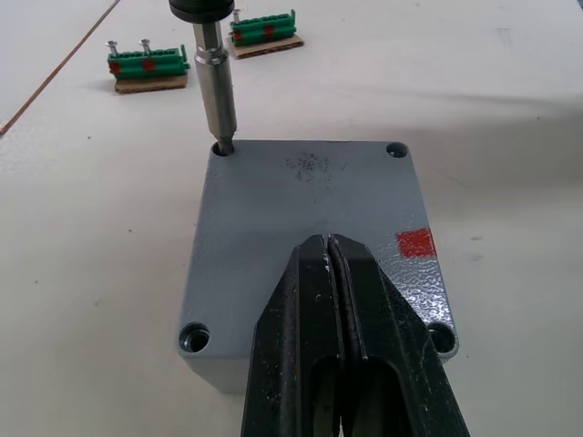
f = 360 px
Q: What distance separates point (452, 343) from the camera?
A: 0.027 m B: 0.087 m C: 0.157 m D: 0.049 m
A: B
Q: Now find how far point (452, 343) is from point (219, 171).
A: 0.086 m B: 0.045 m
A: A
Q: Could you work out the distance between point (218, 99) and point (468, 106)?
A: 0.188 m B: 0.097 m C: 0.050 m D: 0.364 m
A: A
Q: depth check: point (468, 106) vs point (414, 199), which is farther
A: point (414, 199) B: point (468, 106)
A: B
